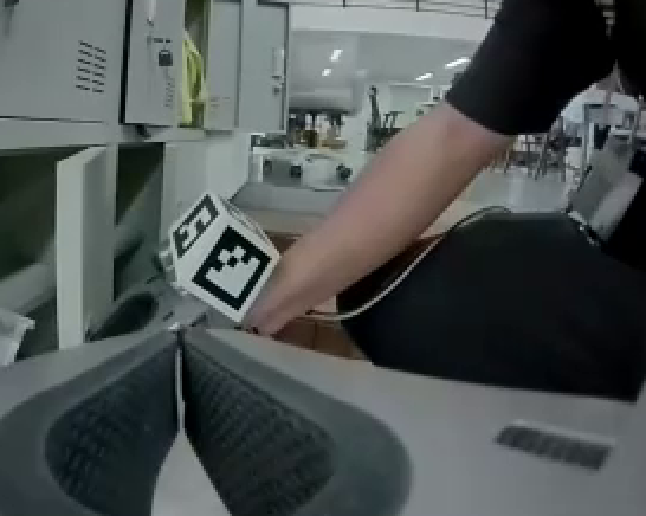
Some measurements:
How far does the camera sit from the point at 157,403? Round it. 0.1 m.
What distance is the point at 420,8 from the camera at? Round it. 6.2 m.
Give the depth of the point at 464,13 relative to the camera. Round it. 6.3 m.
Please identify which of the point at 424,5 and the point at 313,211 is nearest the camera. The point at 313,211.
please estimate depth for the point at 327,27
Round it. 6.1 m.
